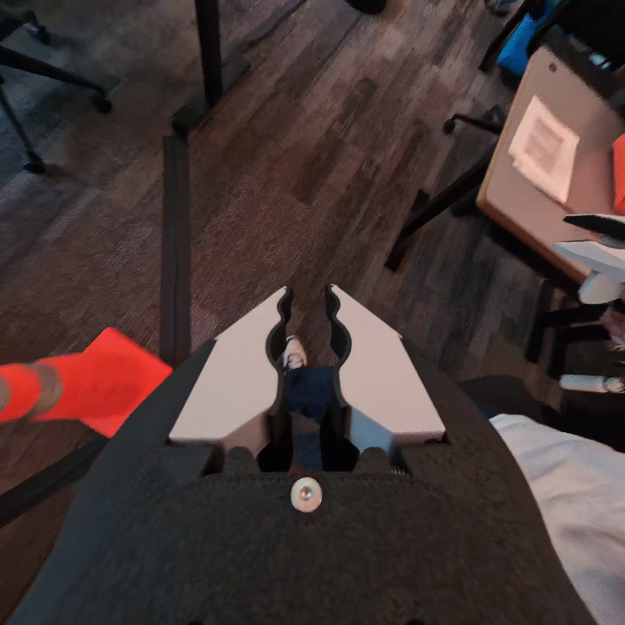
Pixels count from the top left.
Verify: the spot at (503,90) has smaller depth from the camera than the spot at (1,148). No
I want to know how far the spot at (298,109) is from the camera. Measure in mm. 1437
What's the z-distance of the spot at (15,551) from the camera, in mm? 844
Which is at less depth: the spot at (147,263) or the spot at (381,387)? spot at (381,387)
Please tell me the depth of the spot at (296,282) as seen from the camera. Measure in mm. 1264
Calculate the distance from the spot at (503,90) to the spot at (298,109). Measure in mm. 1683
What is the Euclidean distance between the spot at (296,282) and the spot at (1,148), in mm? 1267
